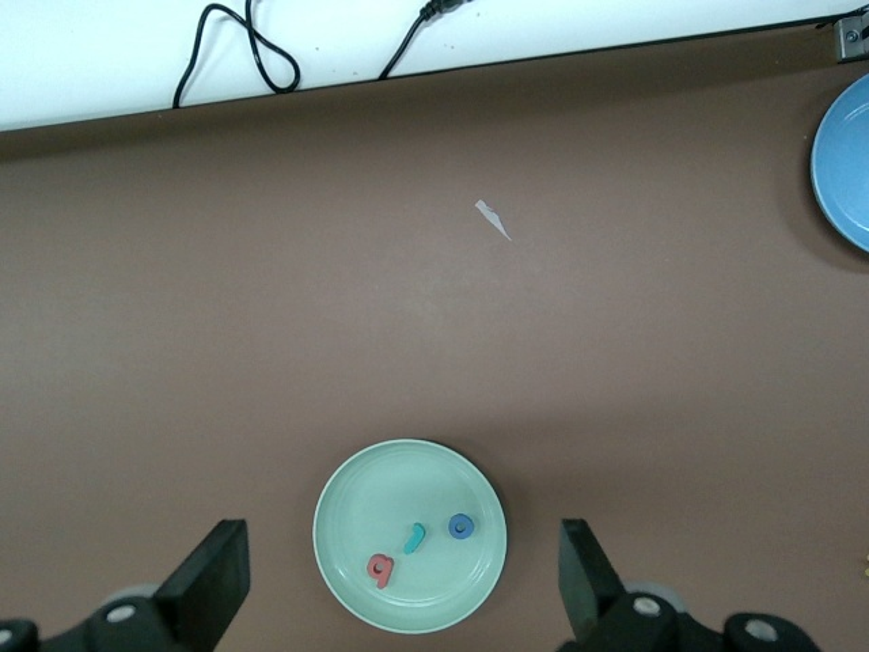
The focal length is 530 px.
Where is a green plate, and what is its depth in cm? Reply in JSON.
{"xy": [399, 482], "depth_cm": 55.1}
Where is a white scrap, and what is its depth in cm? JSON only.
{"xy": [481, 204], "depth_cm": 55.2}
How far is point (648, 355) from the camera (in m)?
0.537
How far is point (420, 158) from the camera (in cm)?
55.8
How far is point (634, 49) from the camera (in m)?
0.541
